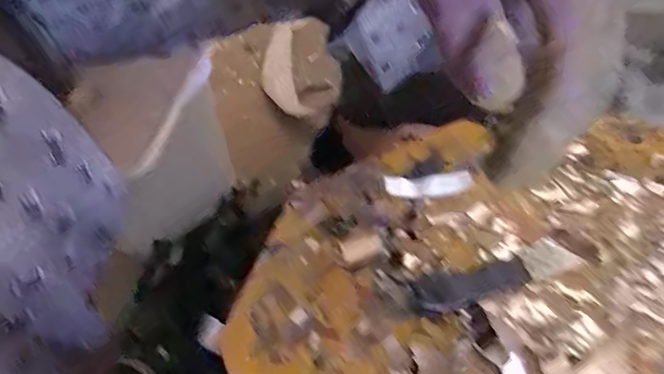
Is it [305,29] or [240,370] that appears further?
[305,29]

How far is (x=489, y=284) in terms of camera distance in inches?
11.56

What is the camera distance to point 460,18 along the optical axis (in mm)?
169

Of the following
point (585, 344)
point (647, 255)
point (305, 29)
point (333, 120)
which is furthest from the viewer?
point (305, 29)

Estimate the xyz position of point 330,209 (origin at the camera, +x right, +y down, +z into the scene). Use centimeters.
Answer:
(-0.1, 1.6, 34.5)

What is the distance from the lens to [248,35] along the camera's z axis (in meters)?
1.043

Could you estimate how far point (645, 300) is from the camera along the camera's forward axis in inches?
11.07

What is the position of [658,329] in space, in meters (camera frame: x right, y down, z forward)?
(0.176, 0.077, 0.267)

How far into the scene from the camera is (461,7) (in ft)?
0.552

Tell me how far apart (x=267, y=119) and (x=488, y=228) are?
24.05 inches

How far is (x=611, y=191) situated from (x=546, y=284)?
97mm

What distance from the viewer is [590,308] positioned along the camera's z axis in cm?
28.0

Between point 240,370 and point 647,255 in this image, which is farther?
point 647,255

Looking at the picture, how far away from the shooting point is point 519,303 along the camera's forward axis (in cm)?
28.3

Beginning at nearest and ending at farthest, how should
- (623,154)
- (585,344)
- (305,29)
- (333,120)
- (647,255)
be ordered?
(585,344) → (647,255) → (623,154) → (333,120) → (305,29)

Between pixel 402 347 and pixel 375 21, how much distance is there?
0.250m

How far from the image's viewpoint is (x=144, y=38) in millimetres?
483

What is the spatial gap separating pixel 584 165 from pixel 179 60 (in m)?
0.392

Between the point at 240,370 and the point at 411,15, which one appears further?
the point at 411,15

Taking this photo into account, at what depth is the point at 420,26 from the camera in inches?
15.89

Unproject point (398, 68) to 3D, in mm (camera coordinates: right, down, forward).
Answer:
(60, -106, 441)

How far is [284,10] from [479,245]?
0.831 ft

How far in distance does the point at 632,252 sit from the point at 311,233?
202 mm
